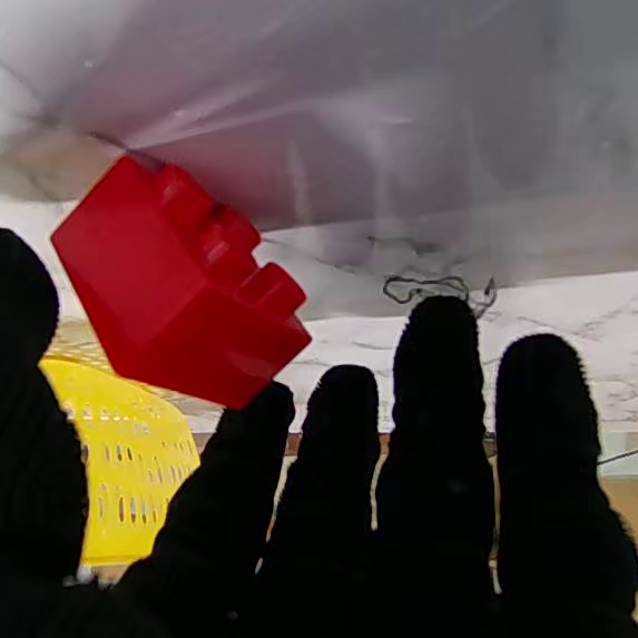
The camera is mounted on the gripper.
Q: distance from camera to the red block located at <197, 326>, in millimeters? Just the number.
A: 90
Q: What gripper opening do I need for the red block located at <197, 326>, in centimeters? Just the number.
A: 4.3
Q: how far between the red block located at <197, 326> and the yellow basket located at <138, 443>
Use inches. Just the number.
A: 6.0
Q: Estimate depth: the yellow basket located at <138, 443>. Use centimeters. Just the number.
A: 22.9
